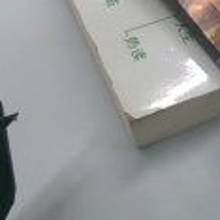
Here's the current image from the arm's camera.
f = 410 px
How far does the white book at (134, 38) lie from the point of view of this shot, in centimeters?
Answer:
11.4
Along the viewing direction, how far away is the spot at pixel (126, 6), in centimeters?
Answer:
11.9
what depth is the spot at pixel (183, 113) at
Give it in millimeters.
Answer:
110
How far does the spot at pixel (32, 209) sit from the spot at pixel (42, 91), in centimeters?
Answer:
3.6
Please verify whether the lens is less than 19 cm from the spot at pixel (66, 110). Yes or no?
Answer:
Yes.
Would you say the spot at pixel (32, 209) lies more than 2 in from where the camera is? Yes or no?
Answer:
Yes.
